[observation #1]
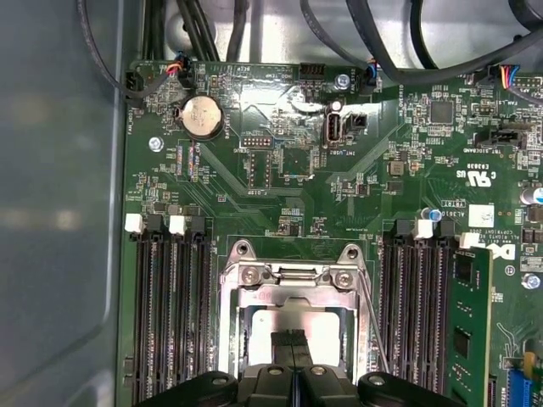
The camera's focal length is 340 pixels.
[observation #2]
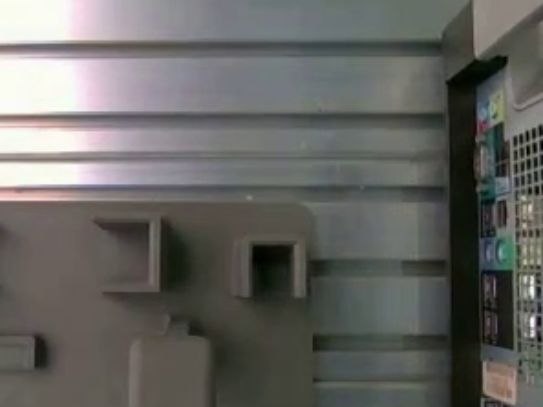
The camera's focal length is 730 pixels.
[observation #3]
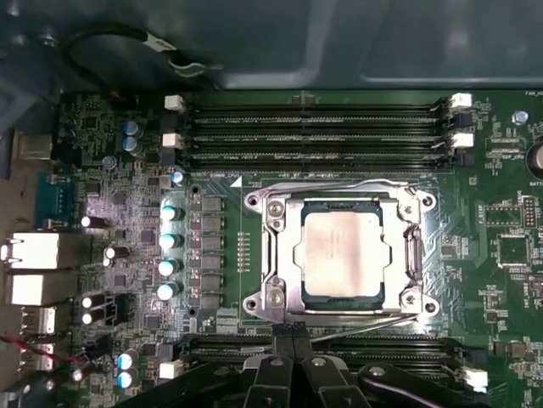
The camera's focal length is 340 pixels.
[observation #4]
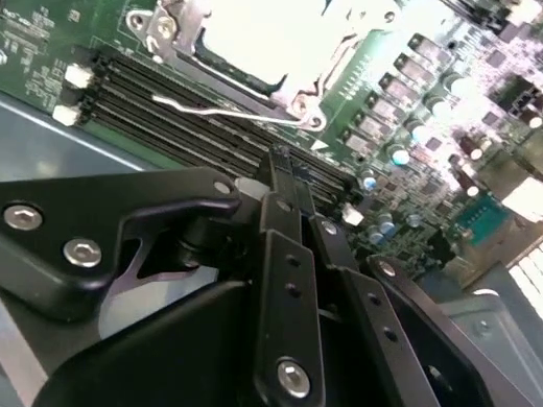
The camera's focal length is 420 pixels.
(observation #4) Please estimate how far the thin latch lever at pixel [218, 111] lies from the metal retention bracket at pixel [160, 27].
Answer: Around 1.8in.
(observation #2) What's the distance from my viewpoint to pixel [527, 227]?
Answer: Around 13.1in.
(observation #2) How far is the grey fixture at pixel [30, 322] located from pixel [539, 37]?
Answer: Around 10.9in.
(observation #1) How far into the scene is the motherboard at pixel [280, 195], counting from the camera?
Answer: Around 6.8in.
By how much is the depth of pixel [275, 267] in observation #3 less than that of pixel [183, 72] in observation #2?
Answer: 8.7in.
